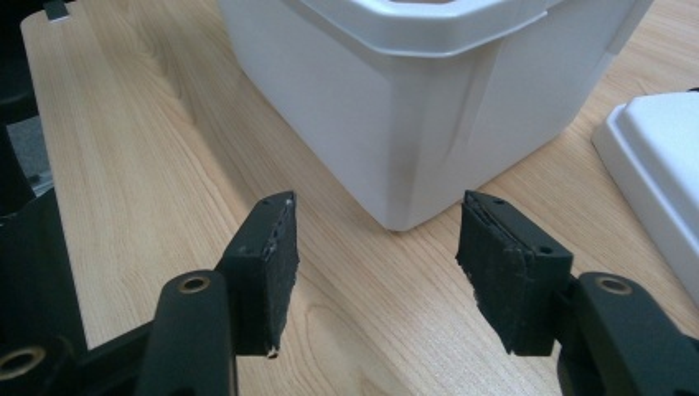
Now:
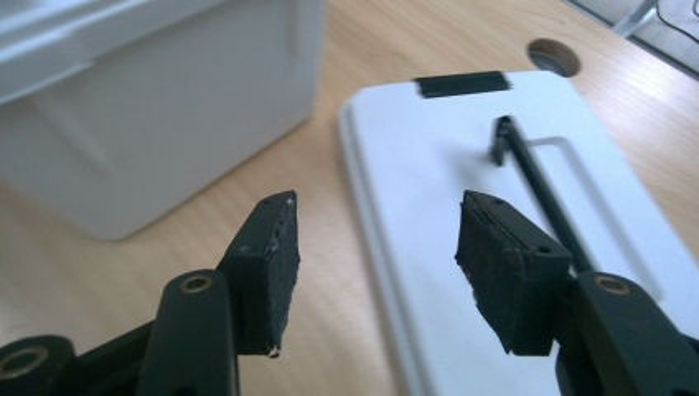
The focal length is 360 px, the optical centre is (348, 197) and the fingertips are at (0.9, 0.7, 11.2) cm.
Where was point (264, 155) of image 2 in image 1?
[523, 164]
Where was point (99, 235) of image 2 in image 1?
[383, 223]
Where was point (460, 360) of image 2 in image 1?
out of view
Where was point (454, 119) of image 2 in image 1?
out of view
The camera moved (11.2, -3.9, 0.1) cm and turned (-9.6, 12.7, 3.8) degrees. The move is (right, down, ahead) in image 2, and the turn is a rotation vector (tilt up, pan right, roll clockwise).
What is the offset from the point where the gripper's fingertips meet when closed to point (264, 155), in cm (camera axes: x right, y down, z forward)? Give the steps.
Match in image 1: (523, 164)
Lens distortion: small
With the camera's turn undone = (523, 164) rotated by (9.6, -12.7, -3.8) degrees = (432, 98)
Disparity in x = 432 - 264 = 168 px
Pixels from centre = 432 - 348 = 84 px
Depth = (focal length × move right - pixels from centre × move ahead) / disparity = (360 × 11.2 - 84 × 0.1) / 168 = (4032 - 8.4) / 168 = 4023.6 / 168 = 23.9 cm
Right of the camera = (x - centre x) × depth / focal length = (264 - 348) × 23.9 / 360 = -5.6 cm
Down from the camera = (y - centre y) × depth / focal length = (155 - 197) × 23.9 / 360 = -2.8 cm
From the fingertips = (right, down, depth) - fingertips = (-5.6, -2.8, 23.9) - (0.9, 0.7, 11.2) = (-6.5, -3.5, 12.7) cm
Is that point where the fingertips would close? no
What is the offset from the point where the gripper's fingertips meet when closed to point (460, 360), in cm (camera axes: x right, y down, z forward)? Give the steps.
Match in image 1: out of view, so can't triangulate
Depth ≈ 16.8 cm
Right of the camera = (x - centre x) × depth / focal length = (460 - 348) × 16.8 / 360 = 5.2 cm
Down from the camera = (y - centre y) × depth / focal length = (360 - 197) × 16.8 / 360 = 7.6 cm
From the fingertips = (right, down, depth) - fingertips = (5.2, 7.6, 16.8) - (0.9, 0.7, 11.2) = (4.3, 6.9, 5.6) cm
Is that point where the fingertips would close? no
